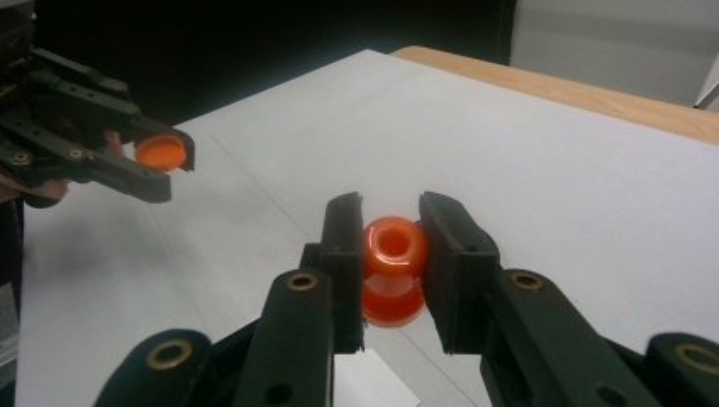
Input: is the orange nozzle at (160, 155) left or right of the small glossy orange bottle at (395, 241) in this picture?
Output: left
Input: Given a maximum jaw aperture of 4 cm, is the orange nozzle at (160, 155) narrow enough to be grasped between the jaws? Return a boolean.
Output: true
Input: Thinking about the orange nozzle at (160, 155), would the small glossy orange bottle at (395, 241) need to go farther away from the camera or closer to the camera to end up in the same spot?
Output: farther
Input: In the image, is the orange nozzle at (160, 155) down or up with respect to the small glossy orange bottle at (395, 241)?
Output: up
